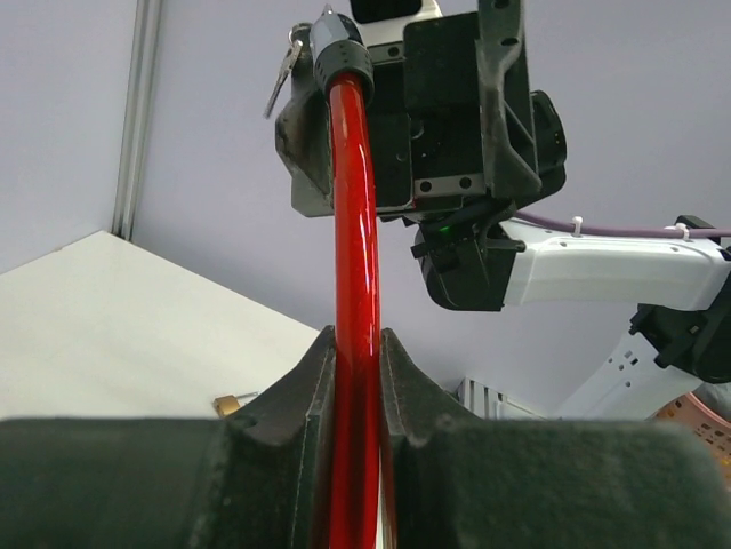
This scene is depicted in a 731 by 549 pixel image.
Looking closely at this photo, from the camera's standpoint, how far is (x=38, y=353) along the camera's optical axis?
55.9 cm

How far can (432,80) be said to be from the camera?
0.728 feet

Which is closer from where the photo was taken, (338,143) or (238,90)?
(338,143)

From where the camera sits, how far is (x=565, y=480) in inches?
1.26

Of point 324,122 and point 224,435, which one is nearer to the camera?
point 224,435

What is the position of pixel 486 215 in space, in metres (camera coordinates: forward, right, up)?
(0.306, 0.081, 0.045)

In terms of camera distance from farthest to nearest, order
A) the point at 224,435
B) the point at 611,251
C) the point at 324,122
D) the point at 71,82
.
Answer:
the point at 71,82 → the point at 611,251 → the point at 324,122 → the point at 224,435

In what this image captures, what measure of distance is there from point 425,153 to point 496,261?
12.5 centimetres

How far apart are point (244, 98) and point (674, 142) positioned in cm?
64.9

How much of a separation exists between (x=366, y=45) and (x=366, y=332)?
19.4cm

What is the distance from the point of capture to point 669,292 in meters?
0.36

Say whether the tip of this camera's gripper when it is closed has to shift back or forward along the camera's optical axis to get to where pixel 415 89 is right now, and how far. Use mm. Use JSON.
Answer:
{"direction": "forward", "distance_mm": 74}

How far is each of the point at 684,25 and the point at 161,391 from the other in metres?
0.82

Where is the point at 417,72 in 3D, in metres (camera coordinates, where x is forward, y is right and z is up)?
(0.224, 0.025, 0.106)

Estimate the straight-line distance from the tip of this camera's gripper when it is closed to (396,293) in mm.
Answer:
676

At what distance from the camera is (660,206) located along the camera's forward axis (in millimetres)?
648

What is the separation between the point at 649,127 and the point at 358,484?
2.262ft

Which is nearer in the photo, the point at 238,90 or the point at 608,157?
the point at 608,157

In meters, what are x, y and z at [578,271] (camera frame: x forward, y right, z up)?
(0.344, 0.163, 0.007)

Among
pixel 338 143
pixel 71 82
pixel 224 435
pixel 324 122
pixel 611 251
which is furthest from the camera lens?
pixel 71 82

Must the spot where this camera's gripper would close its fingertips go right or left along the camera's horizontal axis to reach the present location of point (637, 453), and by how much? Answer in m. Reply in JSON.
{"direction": "right", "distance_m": 0.024}

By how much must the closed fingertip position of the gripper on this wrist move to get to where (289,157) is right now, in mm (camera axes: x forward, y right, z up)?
(13, -25, 64)

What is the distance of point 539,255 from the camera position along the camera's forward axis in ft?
1.08

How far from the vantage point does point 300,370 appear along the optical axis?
0.11 meters

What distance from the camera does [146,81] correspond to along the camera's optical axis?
0.73 m

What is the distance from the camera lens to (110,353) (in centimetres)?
60.3

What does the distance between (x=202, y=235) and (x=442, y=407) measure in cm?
84.5
